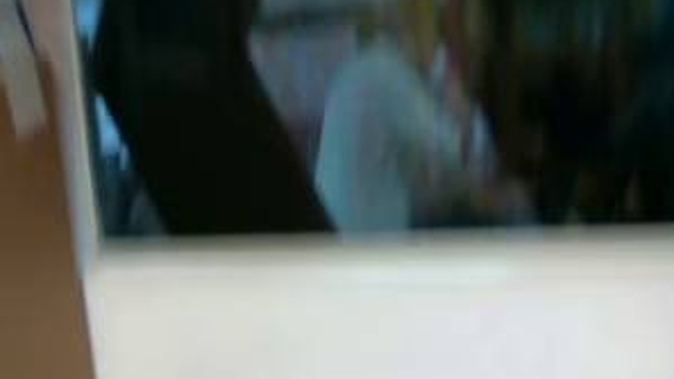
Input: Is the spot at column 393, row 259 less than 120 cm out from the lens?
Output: Yes.
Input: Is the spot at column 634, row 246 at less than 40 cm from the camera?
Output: No.
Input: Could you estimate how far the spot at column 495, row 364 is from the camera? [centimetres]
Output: 72.3
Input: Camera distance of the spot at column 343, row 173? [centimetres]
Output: 76.7
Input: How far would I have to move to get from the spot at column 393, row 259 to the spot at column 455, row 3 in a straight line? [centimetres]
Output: 25.9
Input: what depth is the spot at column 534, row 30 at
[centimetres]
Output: 68.7
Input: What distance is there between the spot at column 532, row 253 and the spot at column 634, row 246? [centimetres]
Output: 9.1
